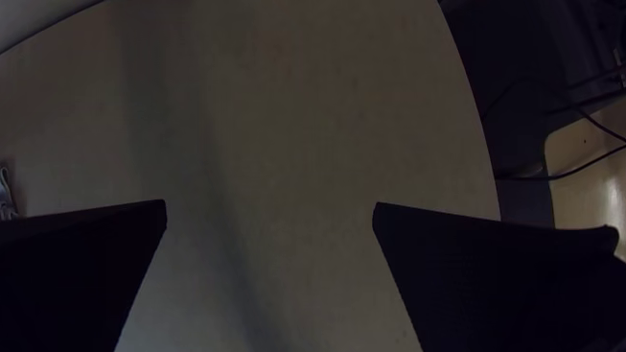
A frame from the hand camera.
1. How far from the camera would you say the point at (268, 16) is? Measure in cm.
Roughly 34.6 cm from the viewpoint.
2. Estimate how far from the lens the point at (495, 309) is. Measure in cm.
I'd say 5.9 cm.
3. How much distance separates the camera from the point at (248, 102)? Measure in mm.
The camera is 346 mm from the point at (248, 102).
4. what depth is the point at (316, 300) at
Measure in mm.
It's roughly 351 mm from the lens.
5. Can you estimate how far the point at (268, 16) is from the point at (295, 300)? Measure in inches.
Close to 12.8 in.
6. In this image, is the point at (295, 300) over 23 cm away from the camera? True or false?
True.
